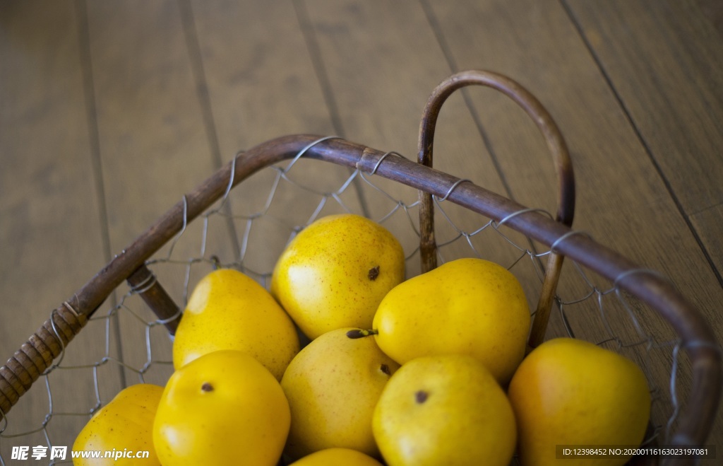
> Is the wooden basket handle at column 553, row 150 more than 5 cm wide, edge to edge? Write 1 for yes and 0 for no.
1
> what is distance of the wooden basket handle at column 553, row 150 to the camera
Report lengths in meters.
0.518 m
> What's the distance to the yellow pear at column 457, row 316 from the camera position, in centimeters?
56.9 cm
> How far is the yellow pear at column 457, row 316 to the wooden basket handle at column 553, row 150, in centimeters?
11.6 cm
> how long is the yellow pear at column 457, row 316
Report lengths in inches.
3.6 in
